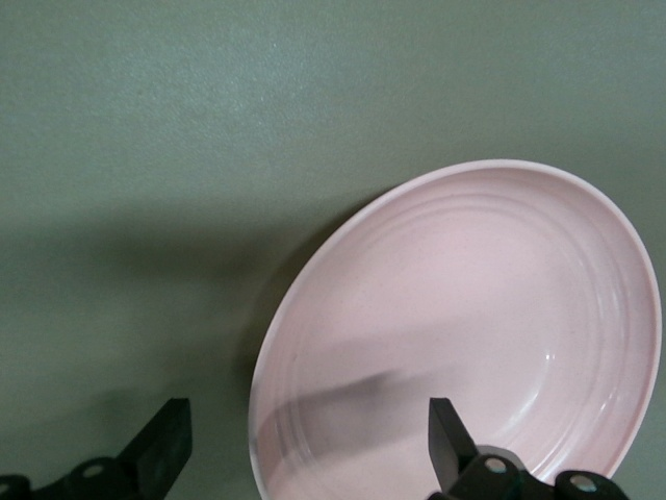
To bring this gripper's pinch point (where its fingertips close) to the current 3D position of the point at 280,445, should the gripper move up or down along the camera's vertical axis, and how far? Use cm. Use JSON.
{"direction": "down", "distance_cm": 1.9}

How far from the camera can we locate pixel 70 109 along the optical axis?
0.13m

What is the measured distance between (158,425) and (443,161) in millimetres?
147

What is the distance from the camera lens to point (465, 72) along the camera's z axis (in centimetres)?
16.8

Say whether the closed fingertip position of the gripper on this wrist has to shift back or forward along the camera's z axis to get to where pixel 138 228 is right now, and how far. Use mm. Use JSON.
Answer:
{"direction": "back", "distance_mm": 19}

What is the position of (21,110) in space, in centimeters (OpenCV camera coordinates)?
(-10.2, -4.6, 13.0)

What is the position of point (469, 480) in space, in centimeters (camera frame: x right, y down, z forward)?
(3.3, 5.5, 9.8)

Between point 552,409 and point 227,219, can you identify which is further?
point 552,409

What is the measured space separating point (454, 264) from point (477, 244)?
14mm

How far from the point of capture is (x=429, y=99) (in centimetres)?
16.6

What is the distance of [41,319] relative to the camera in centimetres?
14.2

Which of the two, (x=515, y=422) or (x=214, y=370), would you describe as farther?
(x=515, y=422)

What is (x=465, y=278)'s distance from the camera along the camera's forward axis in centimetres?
18.5

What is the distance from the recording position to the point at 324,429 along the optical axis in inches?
7.13

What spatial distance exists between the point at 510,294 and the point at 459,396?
5.6cm

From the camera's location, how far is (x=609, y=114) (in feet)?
0.63

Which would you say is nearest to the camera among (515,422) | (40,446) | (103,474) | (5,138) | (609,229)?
(103,474)

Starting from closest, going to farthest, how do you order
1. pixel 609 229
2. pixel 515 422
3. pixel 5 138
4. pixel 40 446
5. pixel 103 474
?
pixel 103 474 → pixel 5 138 → pixel 40 446 → pixel 609 229 → pixel 515 422

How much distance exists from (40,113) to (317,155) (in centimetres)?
9.4

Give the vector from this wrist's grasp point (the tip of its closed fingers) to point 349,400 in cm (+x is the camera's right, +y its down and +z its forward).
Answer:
(1.6, 0.4, 1.7)

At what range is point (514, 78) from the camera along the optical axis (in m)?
0.17

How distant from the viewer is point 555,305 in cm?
20.1

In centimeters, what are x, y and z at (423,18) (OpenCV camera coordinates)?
(3.5, -9.4, 15.9)

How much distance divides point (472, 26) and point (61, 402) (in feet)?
0.72

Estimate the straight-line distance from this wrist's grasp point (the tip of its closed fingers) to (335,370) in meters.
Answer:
0.02

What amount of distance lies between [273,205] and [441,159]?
75mm
